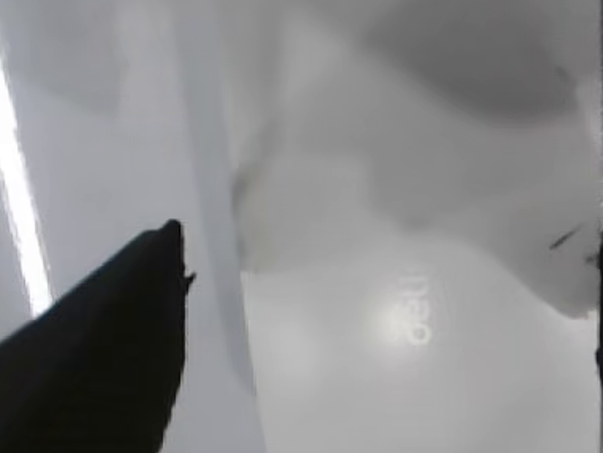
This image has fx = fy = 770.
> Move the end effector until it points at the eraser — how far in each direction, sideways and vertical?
Right: 0.5 centimeters and up: 0.7 centimeters
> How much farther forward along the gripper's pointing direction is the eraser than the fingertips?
Approximately 1.4 centimeters
